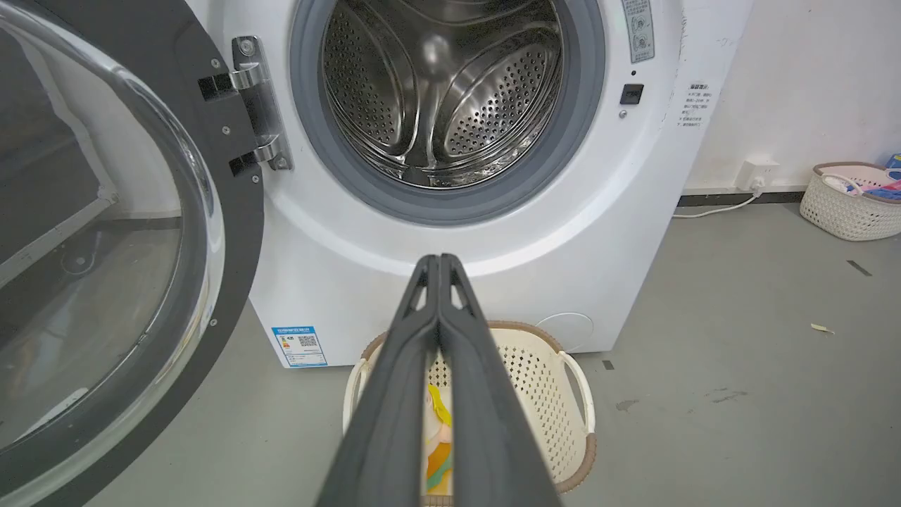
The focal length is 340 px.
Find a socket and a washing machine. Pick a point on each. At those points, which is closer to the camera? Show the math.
Socket: at (758, 166), depth ~ 97.7 cm
Washing machine: at (261, 146), depth ~ 36.7 cm
Depths: 36.7 < 97.7
Answer: washing machine
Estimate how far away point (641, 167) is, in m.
0.41
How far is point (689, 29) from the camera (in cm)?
32.3
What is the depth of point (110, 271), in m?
0.27
